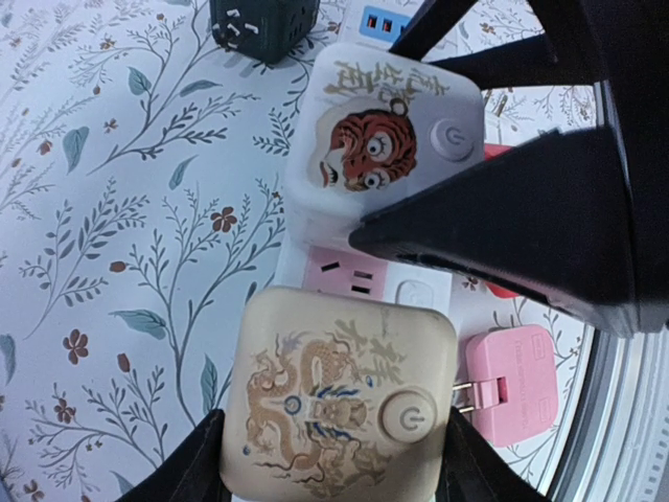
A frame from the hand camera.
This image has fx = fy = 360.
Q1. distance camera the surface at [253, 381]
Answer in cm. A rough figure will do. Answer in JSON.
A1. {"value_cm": 8}

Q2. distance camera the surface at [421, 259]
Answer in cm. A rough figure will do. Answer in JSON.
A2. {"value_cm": 9}

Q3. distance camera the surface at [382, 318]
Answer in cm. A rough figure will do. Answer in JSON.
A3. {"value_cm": 8}

